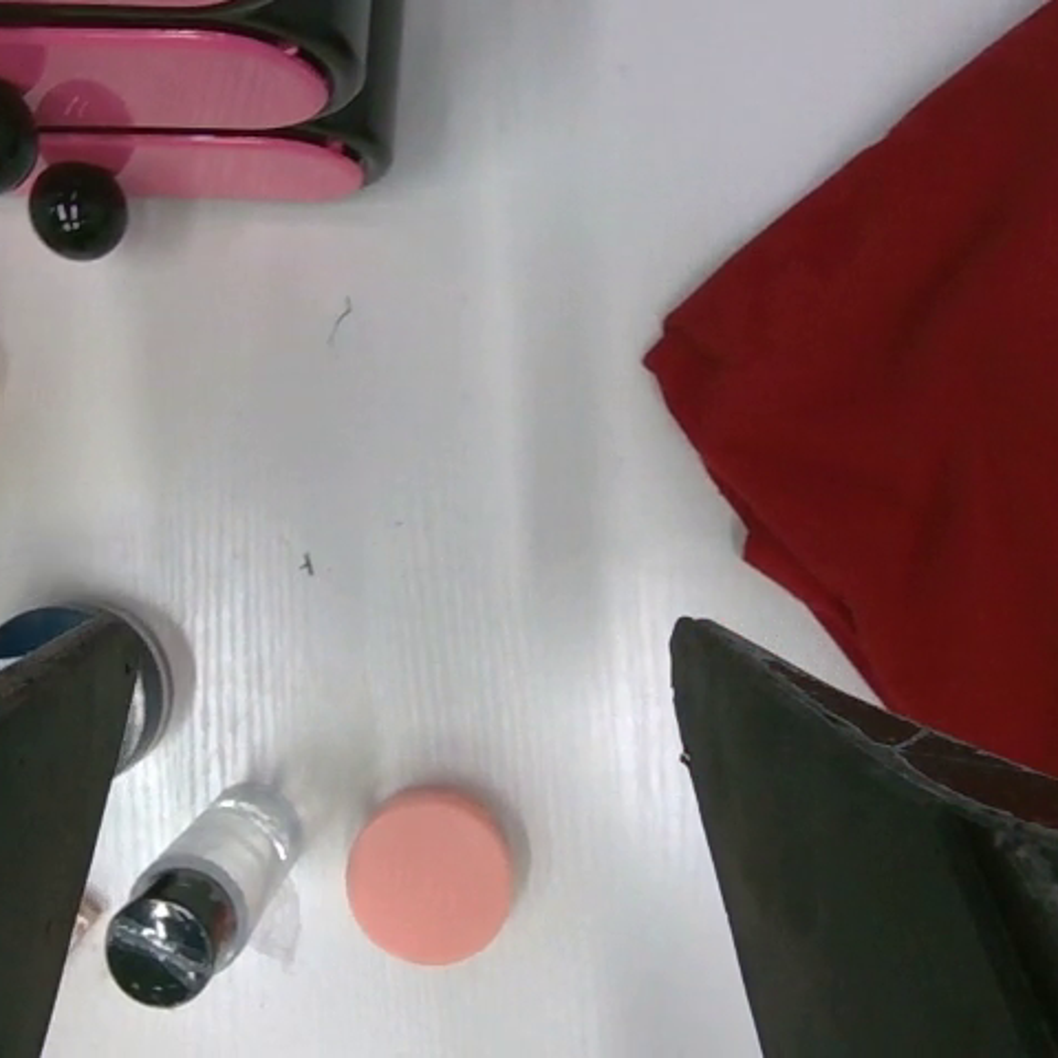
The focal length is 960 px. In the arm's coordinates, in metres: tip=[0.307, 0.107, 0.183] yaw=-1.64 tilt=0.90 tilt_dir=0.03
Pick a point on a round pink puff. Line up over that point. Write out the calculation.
Round pink puff: at (430, 858)
Going straight down, the gripper lands at: (459, 587)
Gap right in the image ≈ -0.008 m
Gap up in the image ≈ -0.088 m
Image right, in the arm's axes = (cos(yaw), sin(yaw)) = (cos(-1.64), sin(-1.64)) = (-0.069, -0.998)
Image up, in the arm's axes = (-sin(yaw), cos(yaw)) = (0.998, -0.069)
Move = gap right × image right + gap up × image up = -0.008 × (-0.069, -0.998) + (-0.088) × (0.998, -0.069) = (-0.087, 0.014) m
Target = tip + move = (0.307, 0.107) + (-0.087, 0.014) = (0.220, 0.121) m
Distance to move = √((-0.087)² + 0.014²) = 0.088 m
Already lined up (within 0.02 m)? 0.088 ≥ 0.02, so no
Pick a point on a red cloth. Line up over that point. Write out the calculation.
Red cloth: at (1001, 369)
Going straight down, the gripper lands at: (459, 587)
Gap right in the image ≈ 0.161 m
Gap up in the image ≈ 0.066 m
Image right, in the arm's axes = (cos(yaw), sin(yaw)) = (cos(-1.64), sin(-1.64)) = (-0.069, -0.998)
Image up, in the arm's axes = (-sin(yaw), cos(yaw)) = (0.998, -0.069)
Move = gap right × image right + gap up × image up = 0.161 × (-0.069, -0.998) + 0.066 × (0.998, -0.069) = (0.055, -0.165) m
Target = tip + move = (0.307, 0.107) + (0.055, -0.165) = (0.362, -0.058) m
Distance to move = √(0.055² + (-0.165)²) = 0.174 m
Already lined up (within 0.02 m)? 0.174 ≥ 0.02, so no
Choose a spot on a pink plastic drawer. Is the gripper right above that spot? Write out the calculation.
Pink plastic drawer: at (106, 78)
Going straight down, the gripper lands at: (459, 587)
Gap right in the image ≈ -0.081 m
Gap up in the image ≈ 0.129 m
Image right, in the arm's axes = (cos(yaw), sin(yaw)) = (cos(-1.64), sin(-1.64)) = (-0.069, -0.998)
Image up, in the arm's axes = (-sin(yaw), cos(yaw)) = (0.998, -0.069)
Move = gap right × image right + gap up × image up = -0.081 × (-0.069, -0.998) + 0.129 × (0.998, -0.069) = (0.134, 0.072) m
Target = tip + move = (0.307, 0.107) + (0.134, 0.072) = (0.441, 0.179) m
Distance to move = √(0.134² + 0.072²) = 0.152 m
Lined up (within 0.02 m)? 0.152 ≥ 0.02, so no
